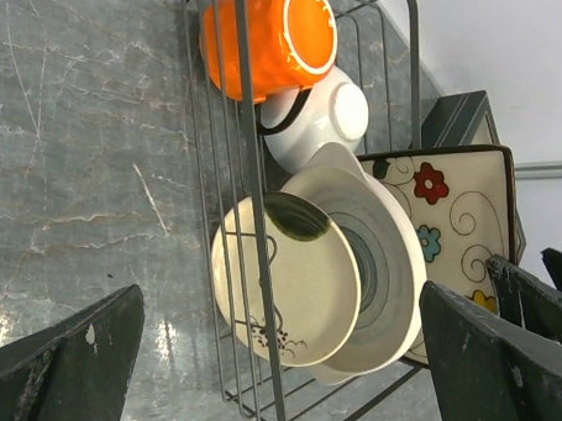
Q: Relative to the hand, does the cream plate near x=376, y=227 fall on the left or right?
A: right
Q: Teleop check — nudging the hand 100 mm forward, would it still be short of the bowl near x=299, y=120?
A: yep
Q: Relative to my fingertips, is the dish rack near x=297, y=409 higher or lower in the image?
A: lower
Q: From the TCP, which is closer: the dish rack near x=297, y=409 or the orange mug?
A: the orange mug
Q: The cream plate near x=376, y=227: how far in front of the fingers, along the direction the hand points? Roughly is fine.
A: 163 mm
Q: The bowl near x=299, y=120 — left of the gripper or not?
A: nope
